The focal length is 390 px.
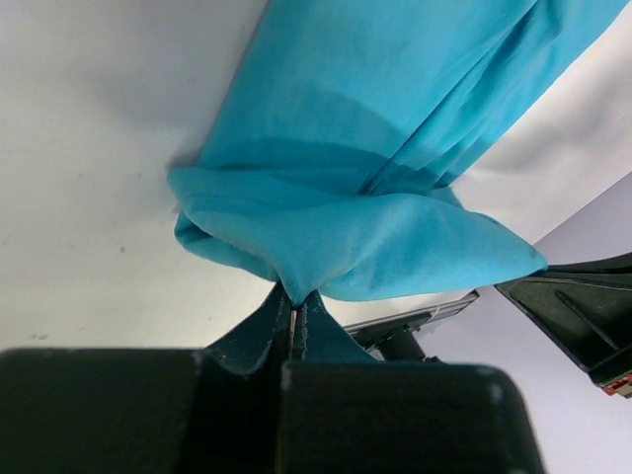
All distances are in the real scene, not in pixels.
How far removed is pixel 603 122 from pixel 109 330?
0.46 metres

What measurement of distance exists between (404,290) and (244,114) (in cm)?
10.8

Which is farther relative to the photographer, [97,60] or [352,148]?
[352,148]

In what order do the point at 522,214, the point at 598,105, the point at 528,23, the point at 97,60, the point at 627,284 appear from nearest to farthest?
the point at 97,60 < the point at 528,23 < the point at 627,284 < the point at 598,105 < the point at 522,214

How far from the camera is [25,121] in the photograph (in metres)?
0.12

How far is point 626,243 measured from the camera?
0.65 m

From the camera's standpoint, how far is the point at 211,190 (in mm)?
166

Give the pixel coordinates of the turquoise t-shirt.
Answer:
[375, 188]

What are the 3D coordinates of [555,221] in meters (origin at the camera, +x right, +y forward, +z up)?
(0.383, 0.609, 0.028)

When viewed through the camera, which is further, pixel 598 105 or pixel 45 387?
pixel 598 105

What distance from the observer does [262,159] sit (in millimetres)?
184

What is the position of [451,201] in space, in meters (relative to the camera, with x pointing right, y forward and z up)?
(0.105, 0.295, 0.029)

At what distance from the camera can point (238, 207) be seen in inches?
6.57

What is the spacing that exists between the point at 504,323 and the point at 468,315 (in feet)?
0.25

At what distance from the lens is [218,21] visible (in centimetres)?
12.6

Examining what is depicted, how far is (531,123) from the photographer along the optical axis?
294 mm

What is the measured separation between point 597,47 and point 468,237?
0.542 ft

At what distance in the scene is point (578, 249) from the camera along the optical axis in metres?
0.70
